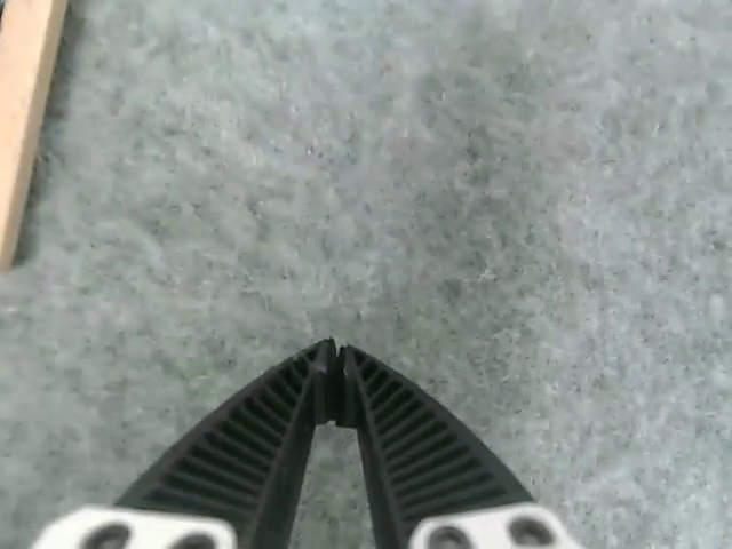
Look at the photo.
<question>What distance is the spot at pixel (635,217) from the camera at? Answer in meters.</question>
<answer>Depth: 0.165 m.</answer>
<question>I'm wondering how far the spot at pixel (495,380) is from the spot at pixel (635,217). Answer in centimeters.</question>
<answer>That's roughly 7.0 cm.</answer>
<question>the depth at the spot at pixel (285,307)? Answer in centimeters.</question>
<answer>About 13.4 cm from the camera.</answer>
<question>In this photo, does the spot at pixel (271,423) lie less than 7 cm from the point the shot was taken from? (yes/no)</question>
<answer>No</answer>
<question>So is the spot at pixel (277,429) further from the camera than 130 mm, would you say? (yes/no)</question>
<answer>No</answer>
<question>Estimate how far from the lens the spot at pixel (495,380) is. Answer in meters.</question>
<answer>I'd estimate 0.148 m.</answer>
